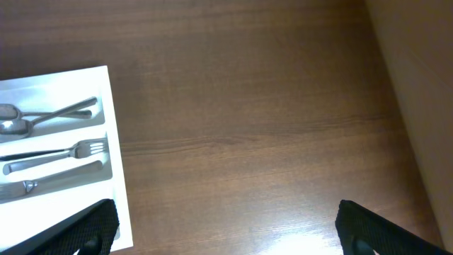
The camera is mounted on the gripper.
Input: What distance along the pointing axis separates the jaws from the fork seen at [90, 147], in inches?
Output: Roughly 12.5 inches ahead of the tips.
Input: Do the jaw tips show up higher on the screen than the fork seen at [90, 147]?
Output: No.
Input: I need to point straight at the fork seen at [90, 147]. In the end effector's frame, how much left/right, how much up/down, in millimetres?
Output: The gripper should go 266 millimetres to the left and 152 millimetres down.
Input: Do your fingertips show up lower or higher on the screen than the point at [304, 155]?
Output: In the photo, the fingertips appear lower than the point at [304, 155].
